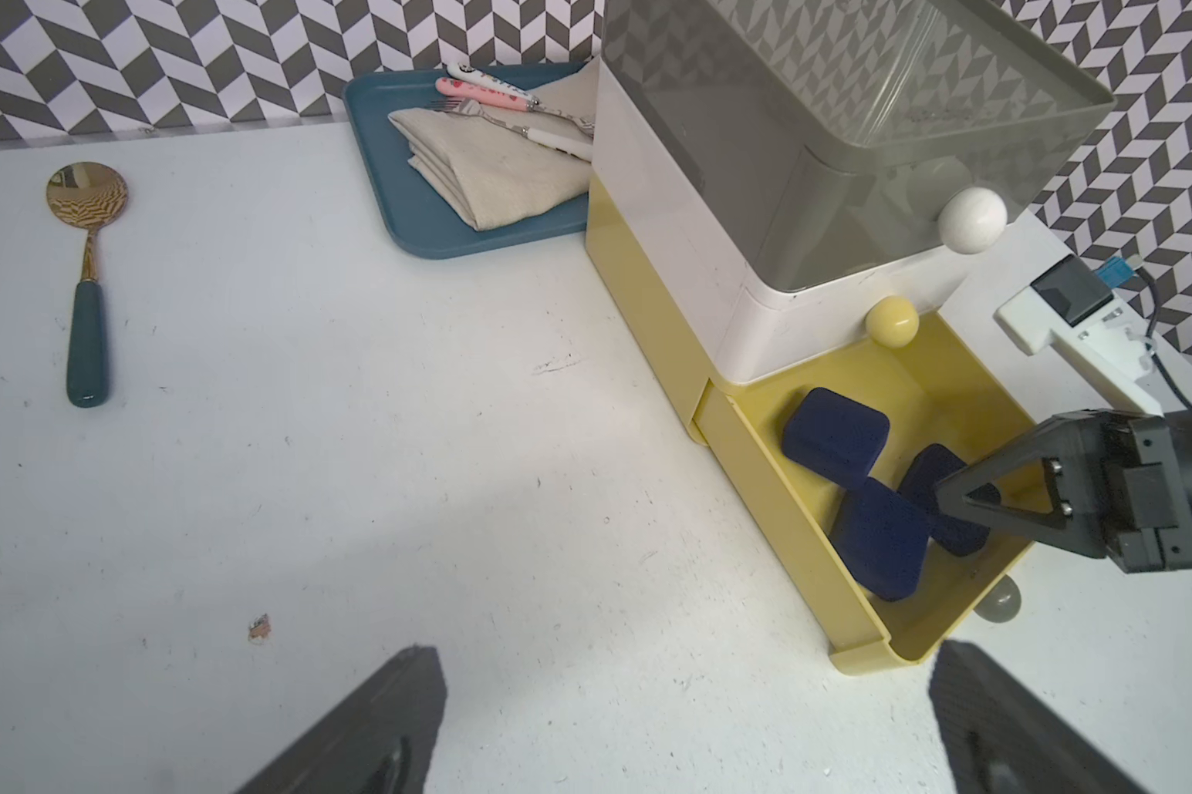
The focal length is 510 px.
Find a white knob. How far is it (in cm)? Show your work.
Location: (974, 217)
Edges: (951, 199), (993, 242)
Apparent size = √((993 − 951)² + (242 − 199)²) = 60 px
Real size ≈ 2.7 cm
Distance from the camera = focal length × real size / apparent size = 510 × 2.7 / 60 = 22.9 cm
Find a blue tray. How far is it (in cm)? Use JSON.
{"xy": [424, 223], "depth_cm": 40.7}
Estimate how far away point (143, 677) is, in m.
0.237
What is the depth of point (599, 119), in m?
0.338
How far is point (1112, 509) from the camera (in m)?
0.260
